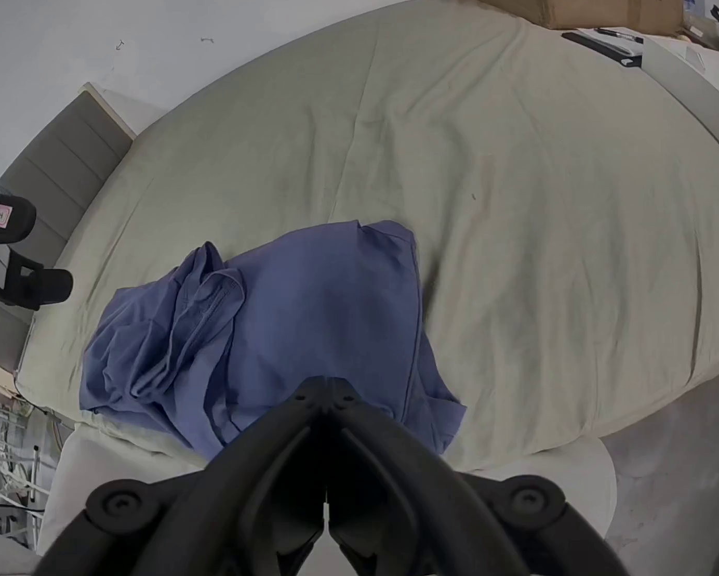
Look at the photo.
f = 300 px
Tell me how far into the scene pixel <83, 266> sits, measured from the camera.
Roughly 46.5 cm
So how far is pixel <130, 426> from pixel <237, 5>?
Roughly 122.5 cm
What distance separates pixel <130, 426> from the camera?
Roughly 23.1 cm
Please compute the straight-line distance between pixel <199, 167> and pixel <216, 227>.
Roughly 21.0 cm
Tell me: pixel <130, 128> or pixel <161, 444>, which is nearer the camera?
Pixel <161, 444>
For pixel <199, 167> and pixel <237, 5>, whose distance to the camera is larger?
Pixel <237, 5>
